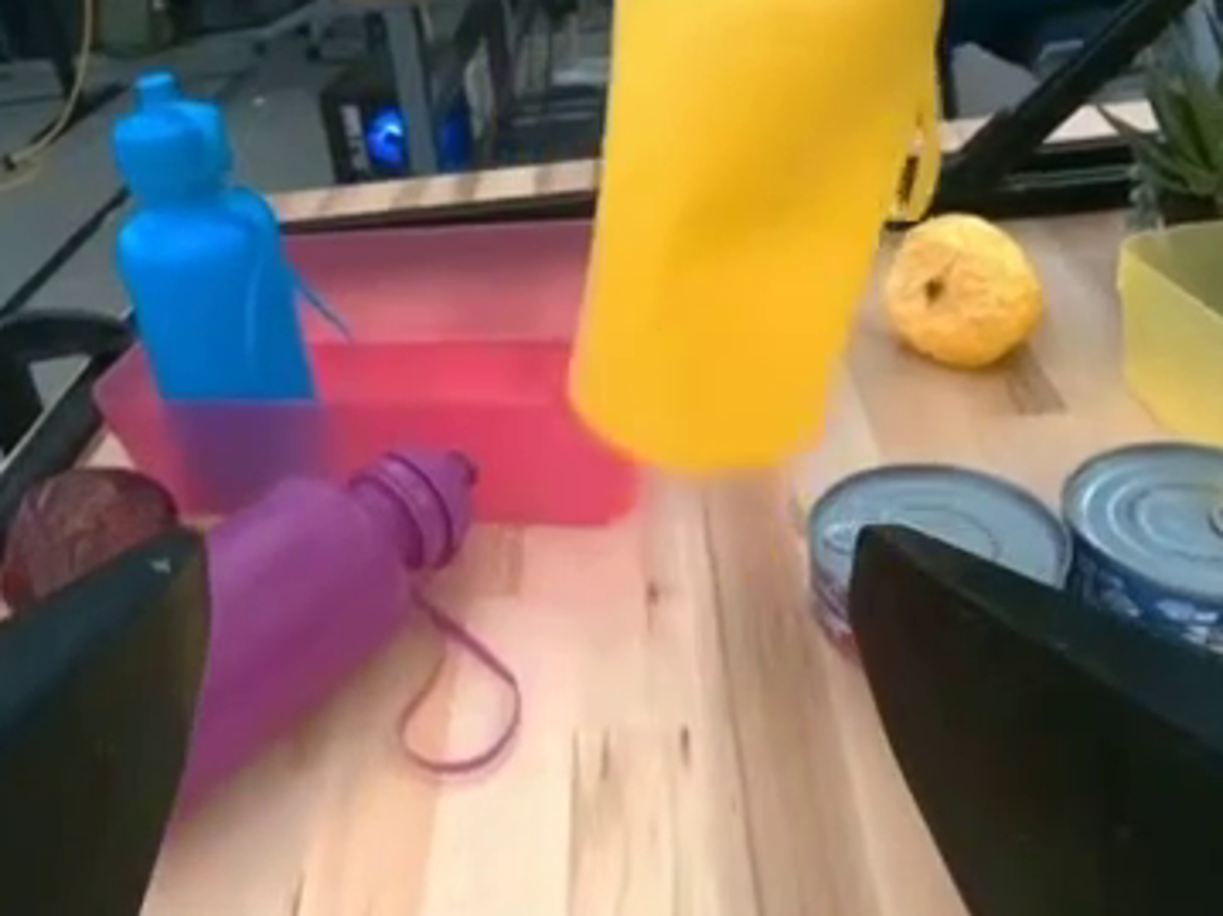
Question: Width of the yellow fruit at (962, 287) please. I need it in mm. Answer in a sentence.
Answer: The physical width of the yellow fruit at (962, 287) comes out to 67 millimeters.

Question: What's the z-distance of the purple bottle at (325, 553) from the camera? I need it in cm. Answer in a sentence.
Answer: Along the camera's viewing axis, the purple bottle at (325, 553) is 38.8 centimeters out.

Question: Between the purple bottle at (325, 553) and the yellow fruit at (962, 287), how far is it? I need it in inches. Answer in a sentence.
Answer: The 3D distance between the yellow fruit at (962, 287) and the purple bottle at (325, 553) comes to 12.9 inches.

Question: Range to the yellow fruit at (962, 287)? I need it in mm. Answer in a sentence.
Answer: The distance between the lens and the yellow fruit at (962, 287) is 514 millimeters.

